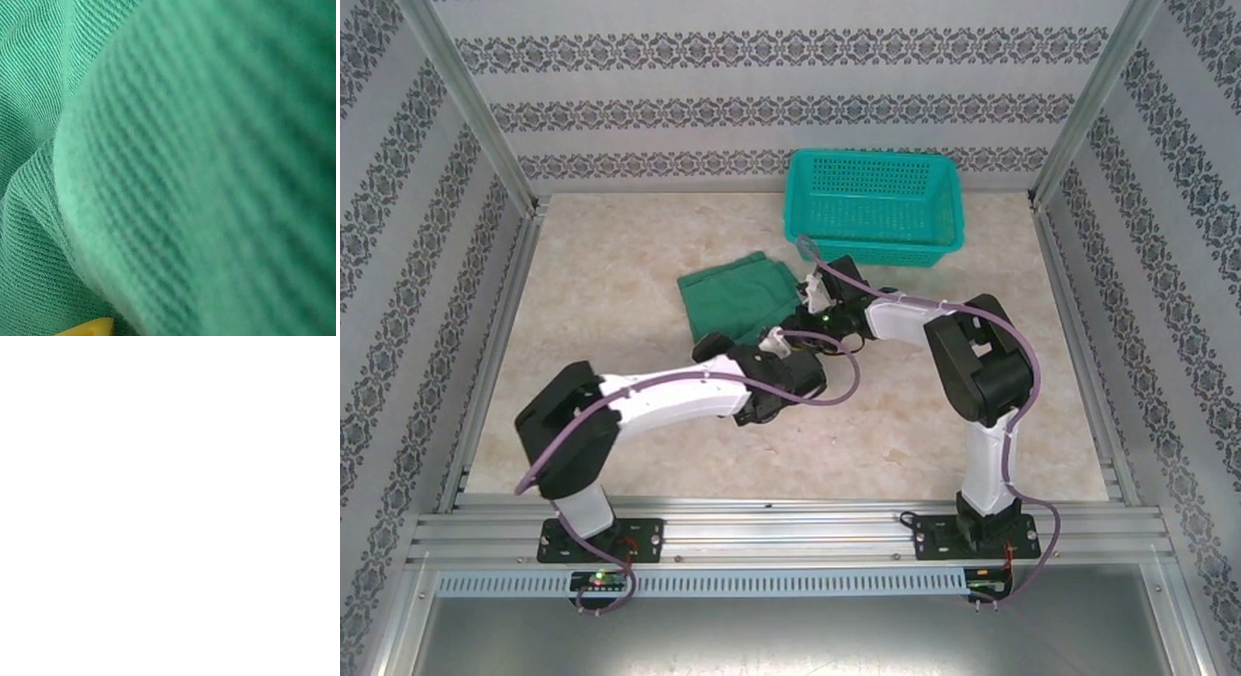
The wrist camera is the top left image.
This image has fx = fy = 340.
jaw alignment to the pants at 214,153: 1.5 centimetres right; 5.5 centimetres up.
the pants at 214,153 z-depth: 6.0 centimetres.
